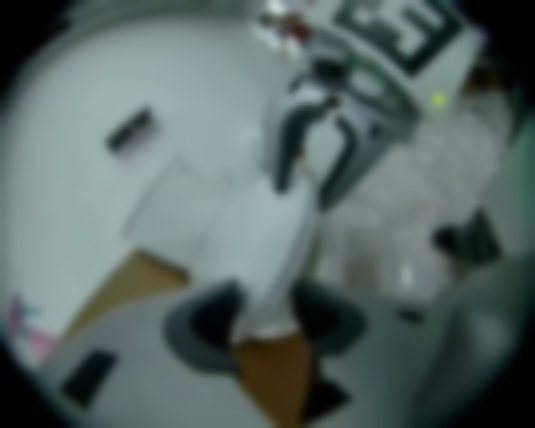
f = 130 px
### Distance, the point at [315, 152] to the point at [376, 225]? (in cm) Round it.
approx. 53 cm

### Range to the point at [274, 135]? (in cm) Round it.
approx. 11 cm

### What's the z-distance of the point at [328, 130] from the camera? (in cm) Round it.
approx. 58 cm

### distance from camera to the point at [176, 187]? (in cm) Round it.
approx. 39 cm

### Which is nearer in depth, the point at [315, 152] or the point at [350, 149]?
the point at [350, 149]

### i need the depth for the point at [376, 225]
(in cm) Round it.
approx. 48 cm

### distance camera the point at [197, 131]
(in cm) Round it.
approx. 66 cm

